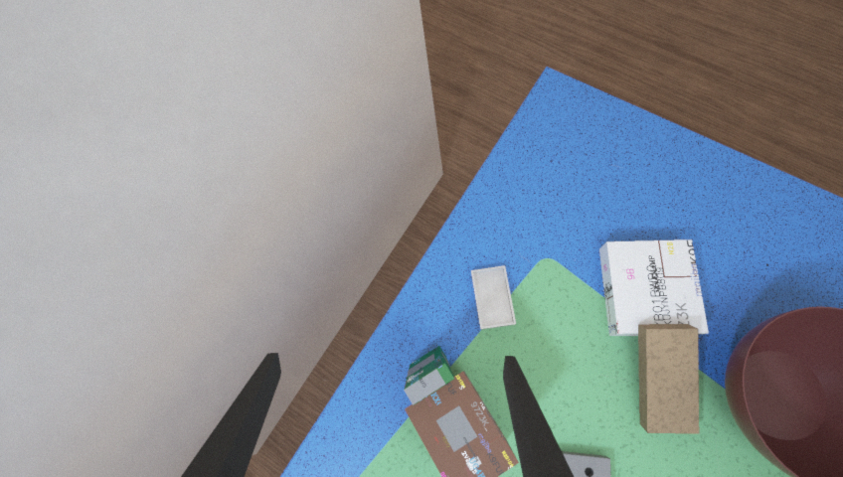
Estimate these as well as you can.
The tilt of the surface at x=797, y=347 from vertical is 41°.
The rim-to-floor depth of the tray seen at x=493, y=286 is 8 mm.
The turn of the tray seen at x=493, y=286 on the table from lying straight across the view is 83°.
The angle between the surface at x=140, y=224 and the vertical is 0°.
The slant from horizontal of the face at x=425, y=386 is 11°.
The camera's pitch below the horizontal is 72°.
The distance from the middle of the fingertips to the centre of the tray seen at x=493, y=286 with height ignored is 103 mm.
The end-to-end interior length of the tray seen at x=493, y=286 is 67 mm.
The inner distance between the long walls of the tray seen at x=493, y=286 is 37 mm.
